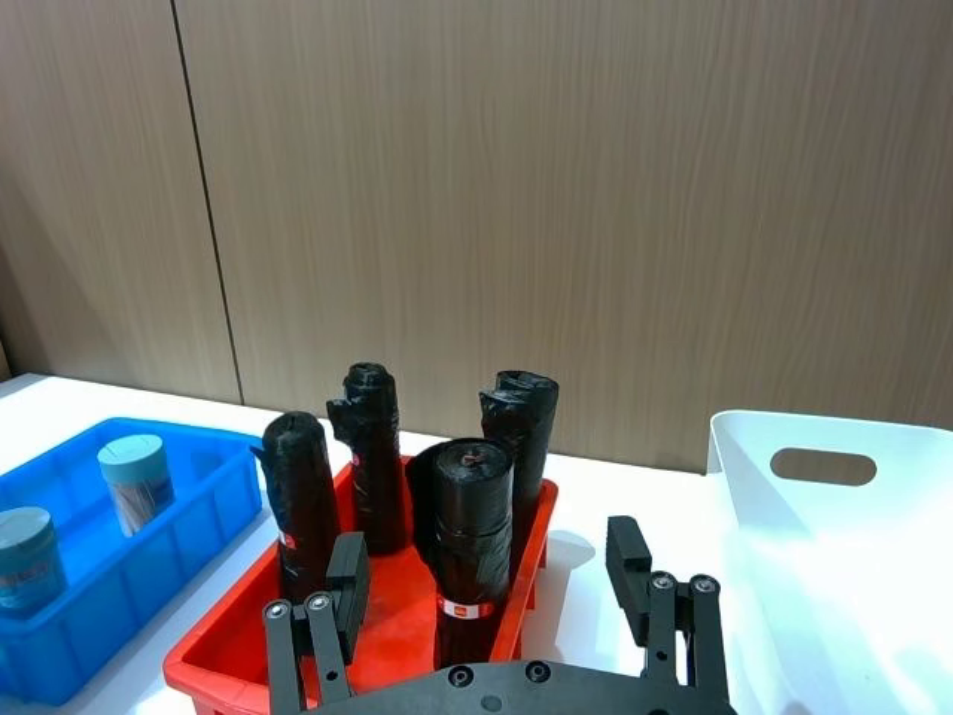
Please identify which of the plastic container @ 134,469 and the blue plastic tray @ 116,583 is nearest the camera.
The blue plastic tray
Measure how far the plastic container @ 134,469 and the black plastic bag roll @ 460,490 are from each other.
319 mm
